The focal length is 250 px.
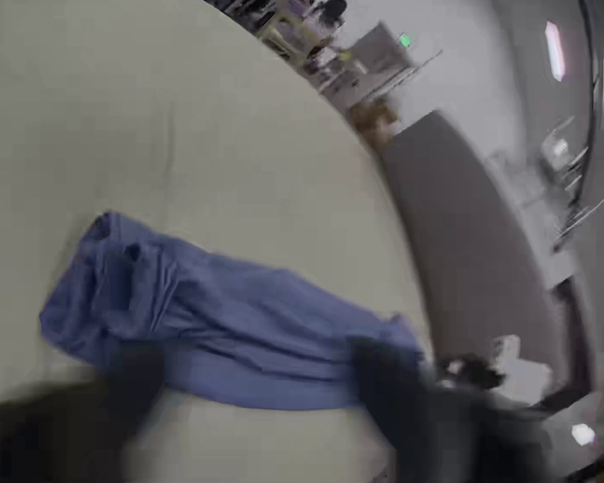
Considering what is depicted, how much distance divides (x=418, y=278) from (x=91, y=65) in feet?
3.713

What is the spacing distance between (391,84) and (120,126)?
694.9 cm

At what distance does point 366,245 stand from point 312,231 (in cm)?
28.5

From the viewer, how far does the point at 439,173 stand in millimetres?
1061

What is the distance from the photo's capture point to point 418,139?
122.5cm

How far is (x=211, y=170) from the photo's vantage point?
0.290 meters

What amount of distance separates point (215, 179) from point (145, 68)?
211 mm

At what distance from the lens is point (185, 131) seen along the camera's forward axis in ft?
0.901

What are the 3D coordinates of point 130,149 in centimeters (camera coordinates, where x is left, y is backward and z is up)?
(17.2, -19.7, 9.4)

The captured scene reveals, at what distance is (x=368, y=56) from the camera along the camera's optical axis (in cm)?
494.7

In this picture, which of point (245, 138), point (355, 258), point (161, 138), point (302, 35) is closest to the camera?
point (161, 138)

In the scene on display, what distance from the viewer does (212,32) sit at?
1.637ft

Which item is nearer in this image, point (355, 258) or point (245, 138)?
point (245, 138)

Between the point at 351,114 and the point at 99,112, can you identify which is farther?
the point at 351,114

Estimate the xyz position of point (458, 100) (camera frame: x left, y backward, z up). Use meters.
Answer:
(-4.756, -5.564, 3.916)

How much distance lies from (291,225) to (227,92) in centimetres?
29.0

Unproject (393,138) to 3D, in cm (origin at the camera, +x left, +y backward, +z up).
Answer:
(-56.9, -135.8, 60.3)

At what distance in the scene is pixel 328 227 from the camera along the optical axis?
508mm

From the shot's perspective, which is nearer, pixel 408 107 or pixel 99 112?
pixel 99 112

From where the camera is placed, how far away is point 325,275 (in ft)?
1.372

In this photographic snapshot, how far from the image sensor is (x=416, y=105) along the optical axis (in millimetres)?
5791

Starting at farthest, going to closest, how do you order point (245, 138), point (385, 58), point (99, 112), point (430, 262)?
point (385, 58) > point (430, 262) > point (245, 138) > point (99, 112)

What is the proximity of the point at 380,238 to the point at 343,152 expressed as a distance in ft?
1.216
